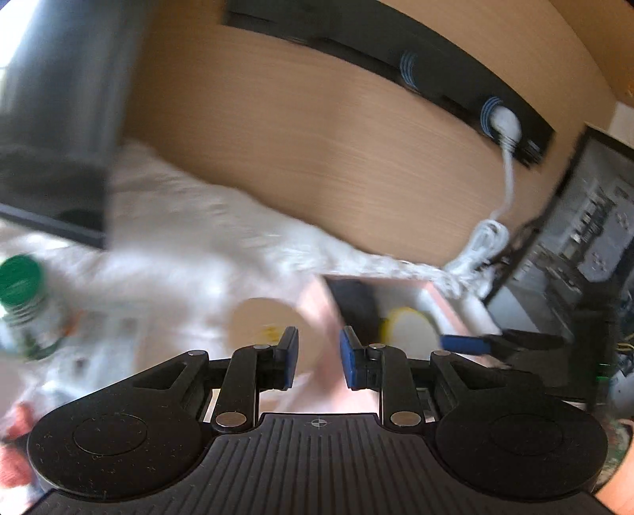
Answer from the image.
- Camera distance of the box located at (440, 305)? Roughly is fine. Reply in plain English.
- The scene depth at the box located at (440, 305) is 16 inches.
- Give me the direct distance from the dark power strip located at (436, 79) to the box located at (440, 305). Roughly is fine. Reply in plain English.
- The box located at (440, 305) lies at a distance from the dark power strip located at (436, 79) of about 12 inches.
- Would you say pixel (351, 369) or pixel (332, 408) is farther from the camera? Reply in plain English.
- Depth comparison of pixel (351, 369) and pixel (332, 408): the farther is pixel (332, 408).
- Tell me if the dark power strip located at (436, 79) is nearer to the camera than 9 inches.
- No
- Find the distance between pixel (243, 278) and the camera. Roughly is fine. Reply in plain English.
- From where the picture was taken, pixel (243, 278) is about 13 inches away.
